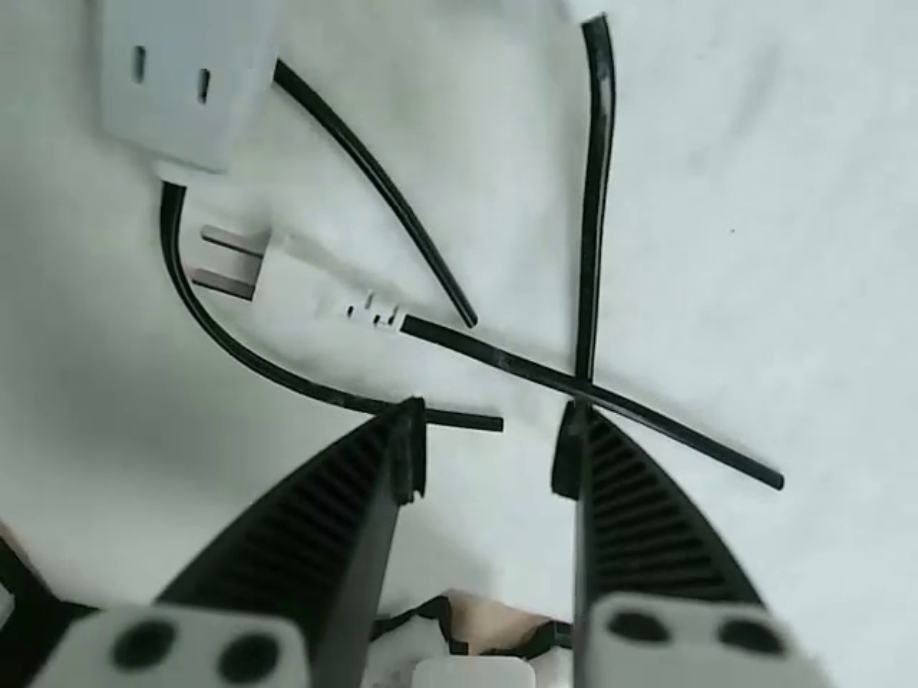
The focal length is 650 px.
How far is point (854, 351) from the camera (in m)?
0.178
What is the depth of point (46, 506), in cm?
21.7
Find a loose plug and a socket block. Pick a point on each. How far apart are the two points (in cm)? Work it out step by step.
Loose plug: at (274, 280), depth ≈ 16.0 cm
Socket block: at (188, 79), depth ≈ 12.6 cm
Gap in the image plane ≈ 3.6 cm
Depth gap = 16.0 - 12.6 = 3.4 cm
Total distance = sqrt(gap in the image plane^2 + depth gap^2) = sqrt(3.6^2 + 3.4^2) = 5.0 cm
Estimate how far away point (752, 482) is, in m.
0.202
